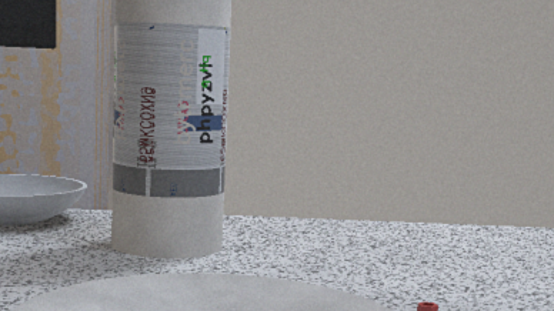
Is the bowl at pixel (6, 206) out past 1 m from the camera?
=> No.
What is the distance between the camera and the surface at (103, 22)?
=> 2.133 m.
What's the distance to the surface at (199, 223) from the camera position?
=> 0.595 m.
